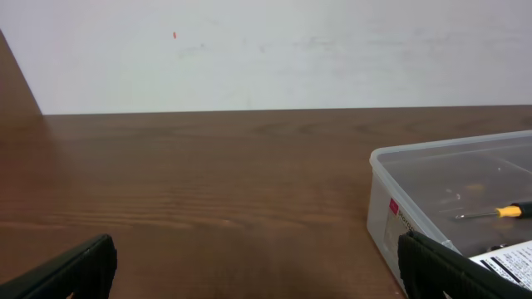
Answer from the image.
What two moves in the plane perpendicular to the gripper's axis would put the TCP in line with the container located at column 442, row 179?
right 20.8cm, down 9.9cm
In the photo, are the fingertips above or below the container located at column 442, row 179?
below
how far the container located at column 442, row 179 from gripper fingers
roughly 30.4cm
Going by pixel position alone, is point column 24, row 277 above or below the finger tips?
below
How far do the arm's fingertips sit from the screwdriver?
roughly 37.2cm
